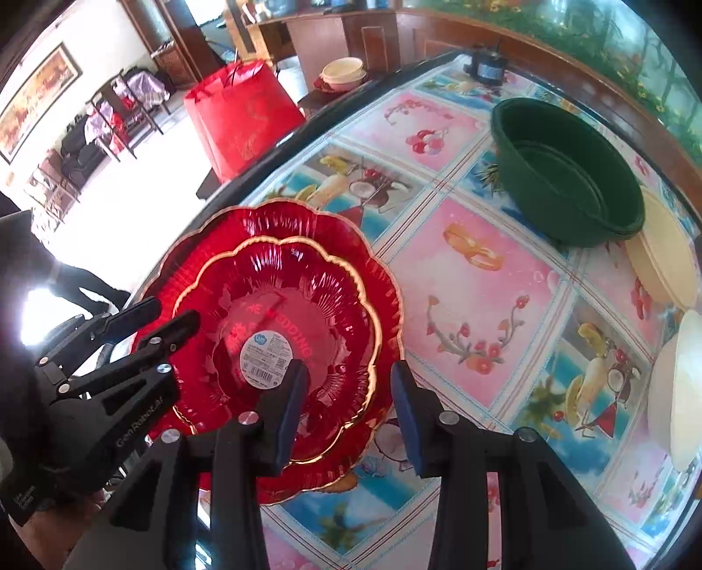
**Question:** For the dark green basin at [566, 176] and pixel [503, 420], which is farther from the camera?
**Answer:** dark green basin at [566, 176]

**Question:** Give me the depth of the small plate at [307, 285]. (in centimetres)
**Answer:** 19.4

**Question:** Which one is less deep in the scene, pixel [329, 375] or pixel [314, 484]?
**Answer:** pixel [314, 484]

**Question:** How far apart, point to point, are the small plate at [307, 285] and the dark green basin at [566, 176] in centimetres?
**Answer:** 31.4

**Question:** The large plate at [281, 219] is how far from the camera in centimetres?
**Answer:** 19.1

